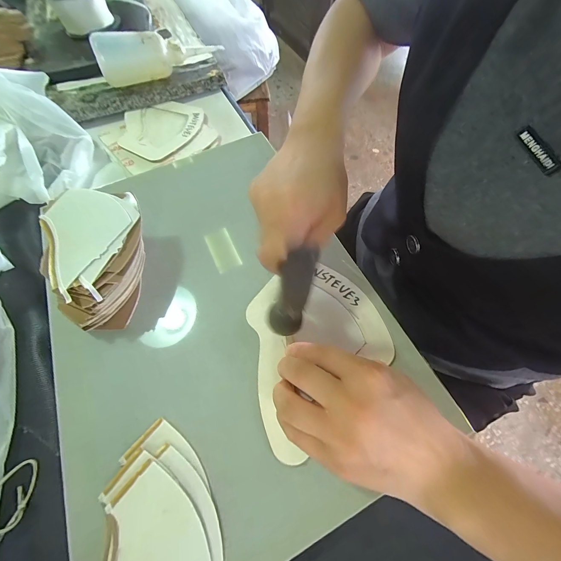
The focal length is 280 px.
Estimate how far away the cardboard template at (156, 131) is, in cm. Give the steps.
Edges: (117, 143), (204, 121)
True span ≈ 13.6 cm
Apparent span = √((204 − 117)² + (143 − 121)²) = 90 px
Distance = focal length × true span ÷ apparent span = 280 × 13.6 ÷ 90 = 42.3 cm
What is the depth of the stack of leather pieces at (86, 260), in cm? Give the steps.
Edges: (92, 189), (92, 330)
True span ≈ 13.3 cm
Apparent span = 330 − 189 = 141 px
Distance = focal length × true span ÷ apparent span = 280 × 13.3 ÷ 141 = 26.4 cm
